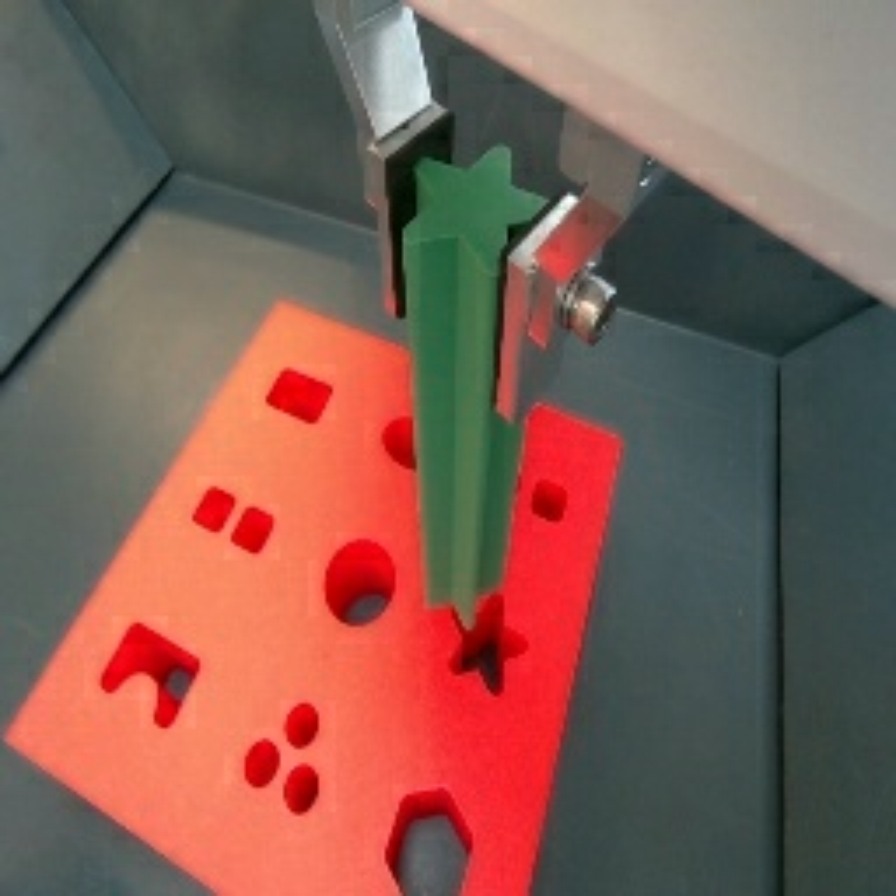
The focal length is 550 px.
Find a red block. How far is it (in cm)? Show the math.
Position in the image: (260, 687)
Edges: (124, 546), (563, 722)
Apparent size = √((563 - 124)² + (722 - 546)²) = 473 px
True size ≈ 22.9 cm
Distance from the camera = focal length × true size / apparent size = 550 × 22.9 / 473 = 26.6 cm
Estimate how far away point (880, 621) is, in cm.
26.8
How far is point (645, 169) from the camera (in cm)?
9.2
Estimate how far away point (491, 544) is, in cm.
19.4
